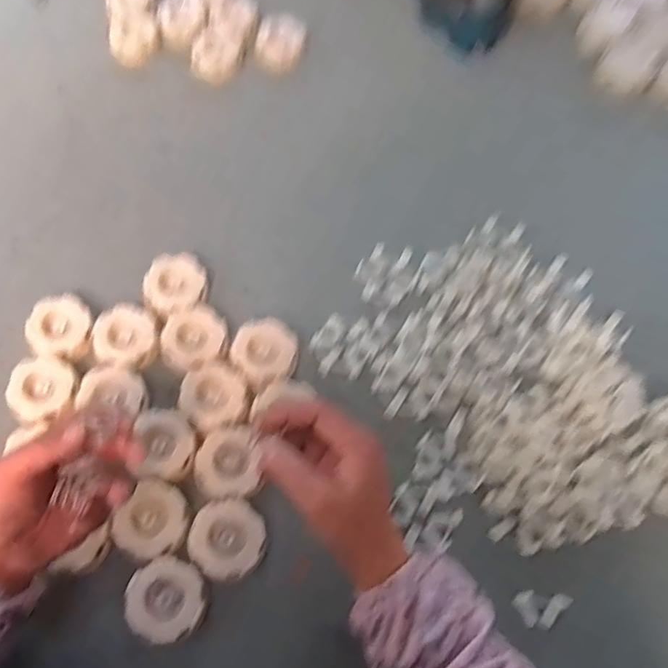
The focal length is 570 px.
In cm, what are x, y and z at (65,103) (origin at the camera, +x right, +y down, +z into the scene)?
(-31.7, -26.8, 66.0)

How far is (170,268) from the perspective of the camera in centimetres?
55.7

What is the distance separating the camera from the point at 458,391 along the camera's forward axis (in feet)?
1.800

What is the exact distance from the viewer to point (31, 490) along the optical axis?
1.109 ft

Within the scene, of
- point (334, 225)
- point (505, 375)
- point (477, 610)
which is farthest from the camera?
point (334, 225)

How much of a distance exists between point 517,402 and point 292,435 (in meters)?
0.217

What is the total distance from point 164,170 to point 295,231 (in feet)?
0.551

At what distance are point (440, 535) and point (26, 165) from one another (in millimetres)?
578

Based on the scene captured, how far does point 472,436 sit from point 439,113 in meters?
0.412

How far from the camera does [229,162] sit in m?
0.671

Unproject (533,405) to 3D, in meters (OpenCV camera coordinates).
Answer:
(0.173, 0.067, 0.534)

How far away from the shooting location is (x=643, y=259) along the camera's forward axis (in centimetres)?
66.8

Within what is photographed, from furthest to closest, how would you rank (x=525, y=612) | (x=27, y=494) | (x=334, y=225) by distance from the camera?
(x=334, y=225)
(x=525, y=612)
(x=27, y=494)

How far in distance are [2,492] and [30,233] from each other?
0.339m

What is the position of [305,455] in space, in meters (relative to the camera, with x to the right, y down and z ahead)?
(-0.024, 0.096, 0.440)

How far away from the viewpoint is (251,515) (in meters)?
0.441

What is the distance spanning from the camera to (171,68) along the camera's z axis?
2.363 feet

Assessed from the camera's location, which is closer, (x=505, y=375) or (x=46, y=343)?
(x=46, y=343)

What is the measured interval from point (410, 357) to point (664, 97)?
0.488 m

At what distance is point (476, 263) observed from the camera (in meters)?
0.614

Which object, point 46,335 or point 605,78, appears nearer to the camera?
point 46,335

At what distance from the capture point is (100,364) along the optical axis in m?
0.496

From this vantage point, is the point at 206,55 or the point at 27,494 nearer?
the point at 27,494
